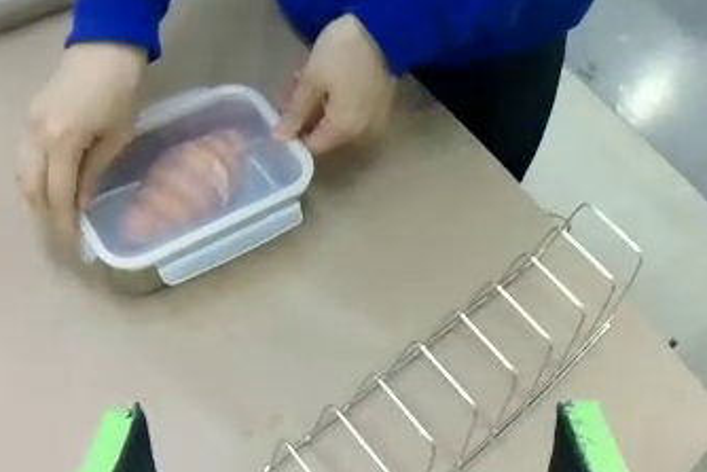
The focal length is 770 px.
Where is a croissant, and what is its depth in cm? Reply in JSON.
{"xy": [195, 178], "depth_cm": 63.7}
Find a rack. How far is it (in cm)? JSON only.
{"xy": [420, 420], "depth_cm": 54.9}
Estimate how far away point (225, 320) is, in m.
0.593
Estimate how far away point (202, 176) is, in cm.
64.0
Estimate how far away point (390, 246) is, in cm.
64.4
